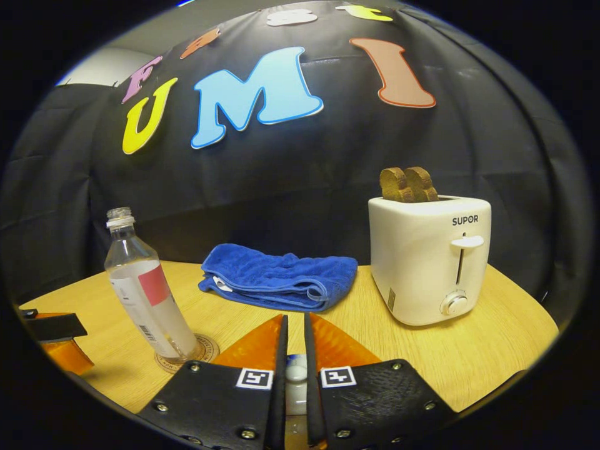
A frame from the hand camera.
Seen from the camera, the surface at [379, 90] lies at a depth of 33 cm.
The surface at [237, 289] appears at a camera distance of 32 cm.
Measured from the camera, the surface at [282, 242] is 46 cm away.
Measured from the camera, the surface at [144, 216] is 52 cm away.
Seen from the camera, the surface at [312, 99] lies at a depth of 35 cm.
